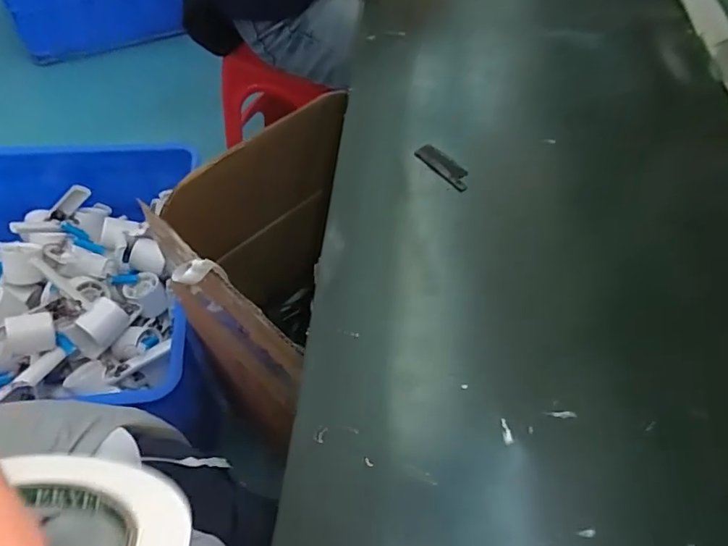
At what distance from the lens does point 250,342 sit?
511 millimetres

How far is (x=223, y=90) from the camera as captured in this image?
108.5 centimetres

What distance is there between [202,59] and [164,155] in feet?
3.057

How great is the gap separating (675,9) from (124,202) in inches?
37.38

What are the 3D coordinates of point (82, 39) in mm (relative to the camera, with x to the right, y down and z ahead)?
(-875, -724, 1553)

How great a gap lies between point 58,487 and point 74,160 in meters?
0.890

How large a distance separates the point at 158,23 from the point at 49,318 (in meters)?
1.138

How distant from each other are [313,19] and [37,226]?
62.7 cm

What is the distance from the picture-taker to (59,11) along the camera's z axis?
4.906ft

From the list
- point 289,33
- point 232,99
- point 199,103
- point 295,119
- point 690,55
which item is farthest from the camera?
point 199,103

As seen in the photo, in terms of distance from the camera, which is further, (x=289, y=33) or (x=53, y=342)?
(x=289, y=33)

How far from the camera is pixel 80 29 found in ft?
5.022

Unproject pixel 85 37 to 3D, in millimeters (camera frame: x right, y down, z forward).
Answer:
(-857, -725, 1542)

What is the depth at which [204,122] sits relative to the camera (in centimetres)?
189.7

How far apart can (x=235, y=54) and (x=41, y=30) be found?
984 mm

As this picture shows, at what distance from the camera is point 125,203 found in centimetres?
100.9

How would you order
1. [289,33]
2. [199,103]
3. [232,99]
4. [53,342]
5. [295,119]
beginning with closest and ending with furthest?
[295,119], [53,342], [289,33], [232,99], [199,103]

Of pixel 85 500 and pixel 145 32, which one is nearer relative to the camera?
pixel 85 500

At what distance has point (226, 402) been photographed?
0.889 meters

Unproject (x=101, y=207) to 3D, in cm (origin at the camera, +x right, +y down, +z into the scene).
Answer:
(-52.7, -13.2, 100.6)

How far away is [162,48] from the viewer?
1.806 metres

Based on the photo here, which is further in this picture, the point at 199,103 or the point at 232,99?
the point at 199,103

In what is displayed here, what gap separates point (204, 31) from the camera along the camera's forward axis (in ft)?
3.136
